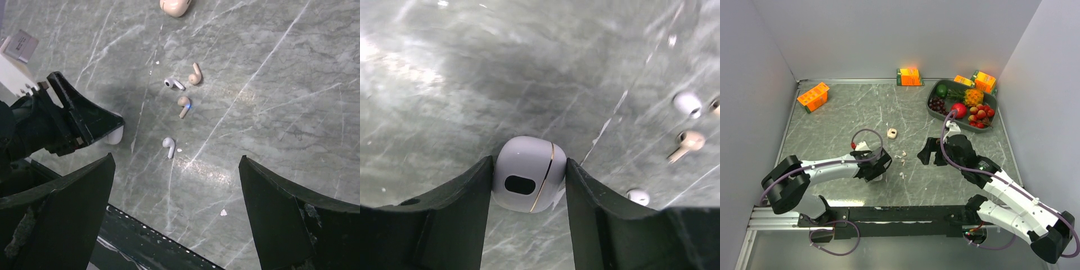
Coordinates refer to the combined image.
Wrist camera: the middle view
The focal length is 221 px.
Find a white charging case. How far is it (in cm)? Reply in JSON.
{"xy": [527, 174], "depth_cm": 13.2}
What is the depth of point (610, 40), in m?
0.14
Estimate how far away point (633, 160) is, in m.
0.18
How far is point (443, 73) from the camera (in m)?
0.12
